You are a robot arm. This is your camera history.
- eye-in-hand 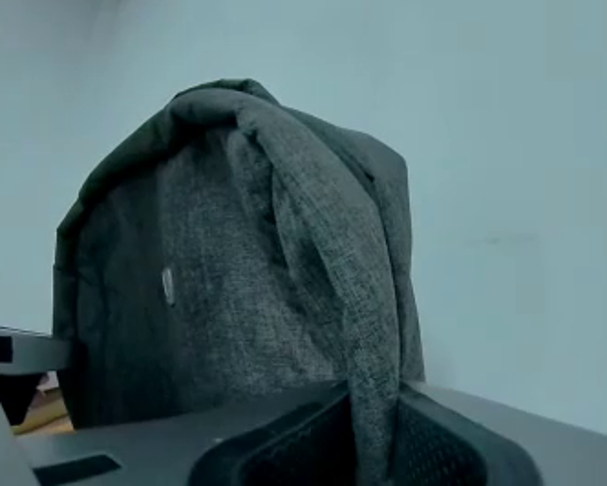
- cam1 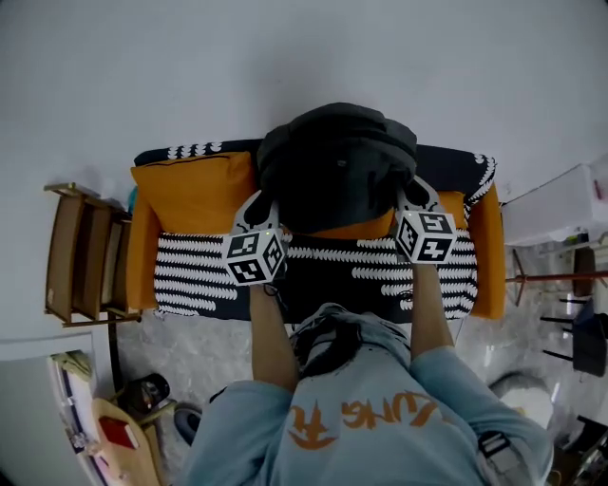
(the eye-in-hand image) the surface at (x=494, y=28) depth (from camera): 275 mm.
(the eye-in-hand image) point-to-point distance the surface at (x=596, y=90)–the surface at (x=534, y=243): 231 mm.
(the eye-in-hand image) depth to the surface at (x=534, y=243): 267 mm.
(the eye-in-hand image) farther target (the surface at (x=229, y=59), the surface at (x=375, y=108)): The surface at (x=229, y=59).
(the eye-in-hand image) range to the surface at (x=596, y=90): 204 mm.
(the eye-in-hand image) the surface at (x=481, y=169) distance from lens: 304 mm.
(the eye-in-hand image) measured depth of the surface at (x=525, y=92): 262 mm.
